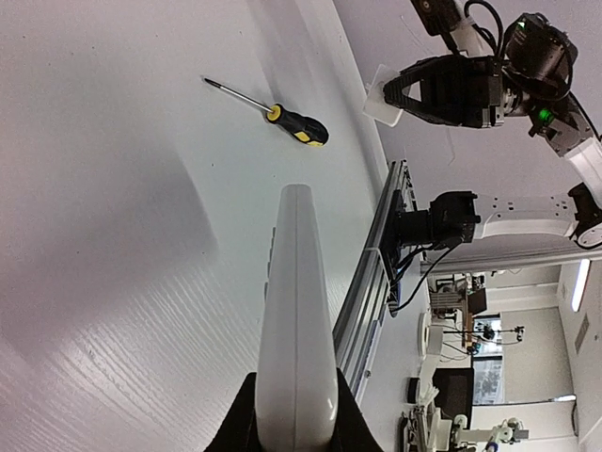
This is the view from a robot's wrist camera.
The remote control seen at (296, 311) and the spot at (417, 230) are 49 centimeters apart.
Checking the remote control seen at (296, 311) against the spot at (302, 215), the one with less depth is the remote control seen at (296, 311).
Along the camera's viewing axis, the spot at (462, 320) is 276 centimeters out.
